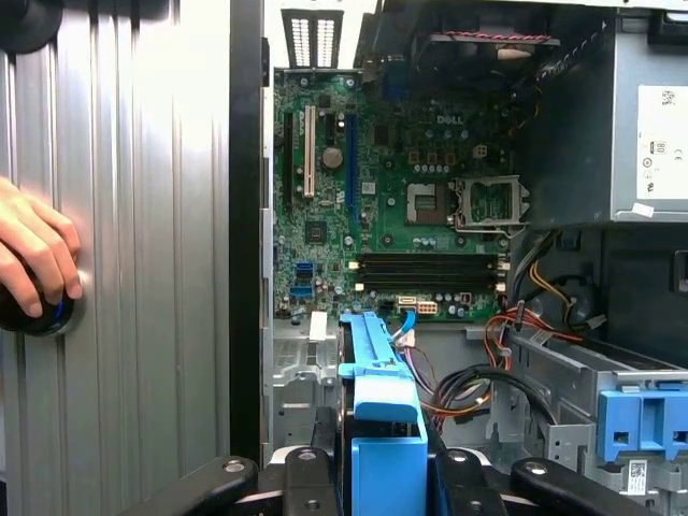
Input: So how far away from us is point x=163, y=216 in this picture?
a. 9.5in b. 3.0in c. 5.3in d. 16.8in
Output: d
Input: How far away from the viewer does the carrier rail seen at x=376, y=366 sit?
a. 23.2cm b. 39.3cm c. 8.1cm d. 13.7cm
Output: d
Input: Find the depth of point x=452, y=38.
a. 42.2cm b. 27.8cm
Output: b
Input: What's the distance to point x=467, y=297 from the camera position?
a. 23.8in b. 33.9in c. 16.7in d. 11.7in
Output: c
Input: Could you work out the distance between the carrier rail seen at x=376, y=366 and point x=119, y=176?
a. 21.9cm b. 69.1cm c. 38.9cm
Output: c
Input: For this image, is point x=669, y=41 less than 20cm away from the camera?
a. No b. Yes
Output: a
